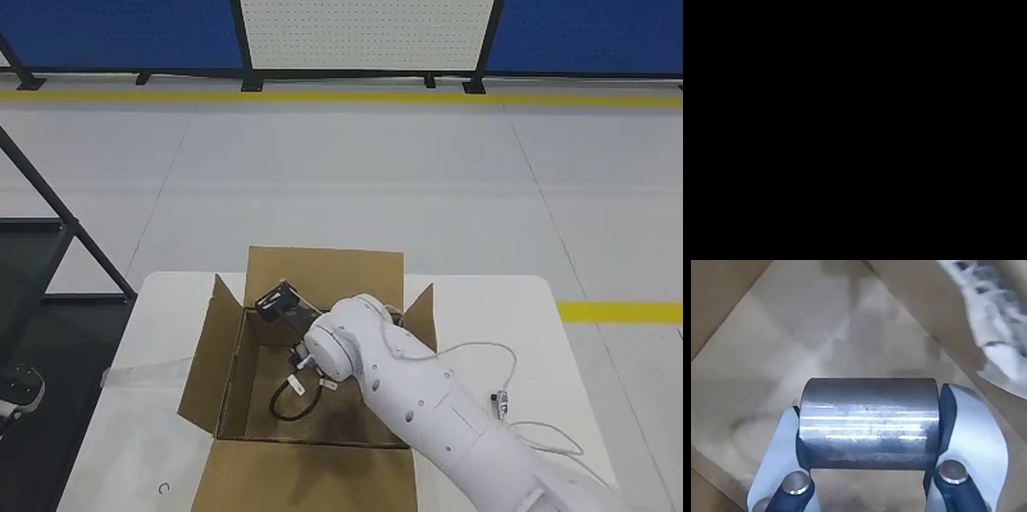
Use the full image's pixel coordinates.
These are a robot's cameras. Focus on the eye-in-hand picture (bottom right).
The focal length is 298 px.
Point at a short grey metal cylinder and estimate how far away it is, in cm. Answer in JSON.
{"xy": [869, 439], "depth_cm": 10.9}
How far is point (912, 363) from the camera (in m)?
0.223
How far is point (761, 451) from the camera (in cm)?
24.3
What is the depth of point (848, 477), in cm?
24.8
